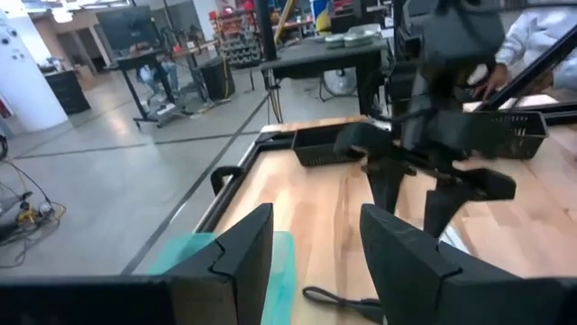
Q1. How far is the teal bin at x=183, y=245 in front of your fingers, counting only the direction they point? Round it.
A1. 25 cm

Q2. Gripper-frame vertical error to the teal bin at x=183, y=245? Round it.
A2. down: 19 cm

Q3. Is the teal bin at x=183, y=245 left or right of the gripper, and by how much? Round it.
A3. left: 16 cm

